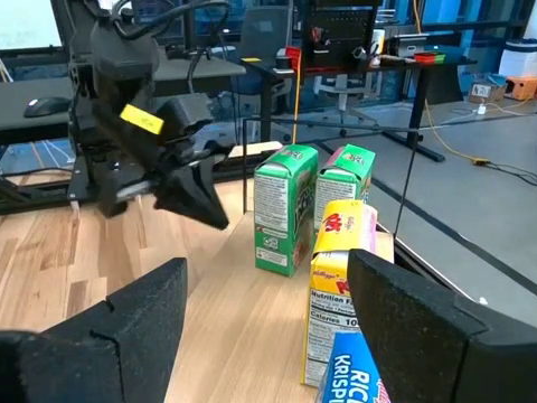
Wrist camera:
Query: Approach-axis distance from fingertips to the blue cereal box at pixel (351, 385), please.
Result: About 11 mm.
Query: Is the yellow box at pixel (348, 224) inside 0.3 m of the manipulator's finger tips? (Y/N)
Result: Y.
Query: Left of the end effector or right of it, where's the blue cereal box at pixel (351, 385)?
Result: Right.
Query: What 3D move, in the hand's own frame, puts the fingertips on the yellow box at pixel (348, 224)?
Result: Right: 65 mm, down: 43 mm and forward: 125 mm.
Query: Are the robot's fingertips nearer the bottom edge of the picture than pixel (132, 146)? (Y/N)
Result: Y.
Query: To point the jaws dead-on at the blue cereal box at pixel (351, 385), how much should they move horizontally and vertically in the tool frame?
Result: Right: 35 mm and down: 61 mm.
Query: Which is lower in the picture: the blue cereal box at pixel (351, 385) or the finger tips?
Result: The blue cereal box at pixel (351, 385).
